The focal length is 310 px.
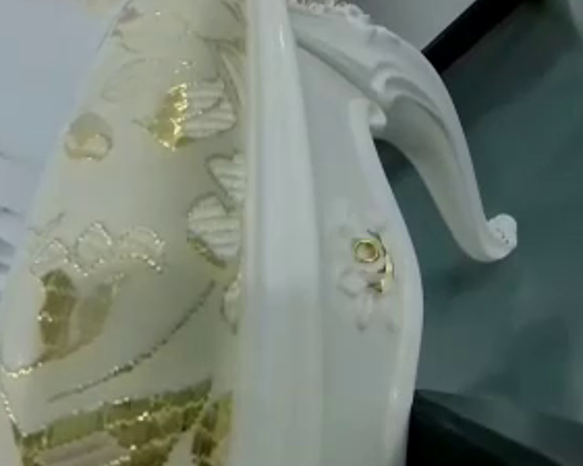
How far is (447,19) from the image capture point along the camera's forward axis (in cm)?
80.3

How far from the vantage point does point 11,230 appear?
38.47 inches

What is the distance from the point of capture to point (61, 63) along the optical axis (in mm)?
754

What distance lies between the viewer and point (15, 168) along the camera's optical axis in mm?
1013

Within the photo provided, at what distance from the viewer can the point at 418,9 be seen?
780mm

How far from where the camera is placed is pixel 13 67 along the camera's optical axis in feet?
2.342

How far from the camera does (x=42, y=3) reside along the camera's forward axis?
593mm

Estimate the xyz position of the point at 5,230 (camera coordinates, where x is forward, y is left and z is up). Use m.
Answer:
(0.962, 1.174, 0.013)

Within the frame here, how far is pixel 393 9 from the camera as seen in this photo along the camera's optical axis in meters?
0.778

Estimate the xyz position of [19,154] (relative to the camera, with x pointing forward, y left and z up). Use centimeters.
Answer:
(100.7, 114.2, 36.1)

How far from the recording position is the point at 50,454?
0.038 m
